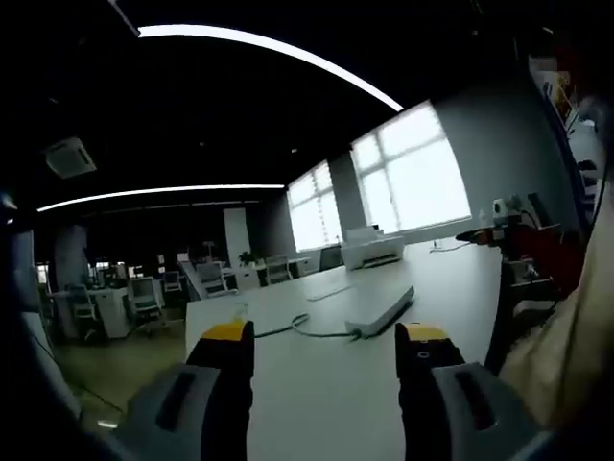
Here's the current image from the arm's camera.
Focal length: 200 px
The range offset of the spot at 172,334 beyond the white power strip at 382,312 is 5.8 feet.
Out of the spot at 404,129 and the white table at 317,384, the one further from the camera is the spot at 404,129.
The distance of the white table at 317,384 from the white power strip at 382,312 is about 0.7 feet.
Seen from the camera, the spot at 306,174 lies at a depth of 14.9 feet.
